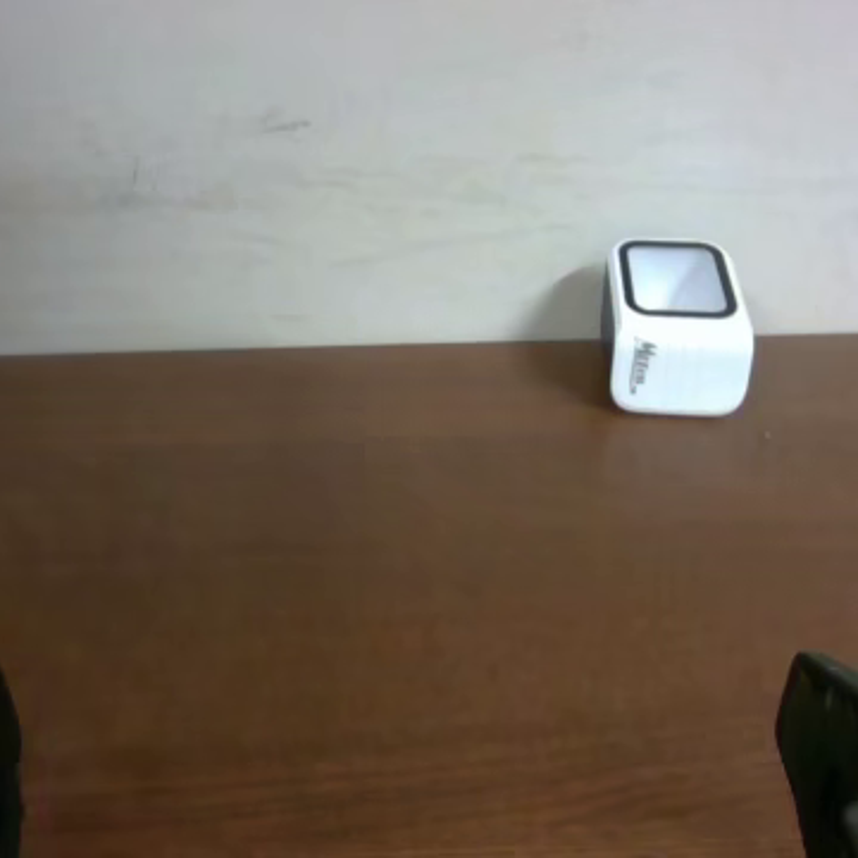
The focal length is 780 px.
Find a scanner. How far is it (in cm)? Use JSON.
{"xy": [680, 327], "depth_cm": 50.6}
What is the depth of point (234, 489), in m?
0.448
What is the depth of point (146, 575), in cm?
38.2
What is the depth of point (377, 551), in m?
0.400
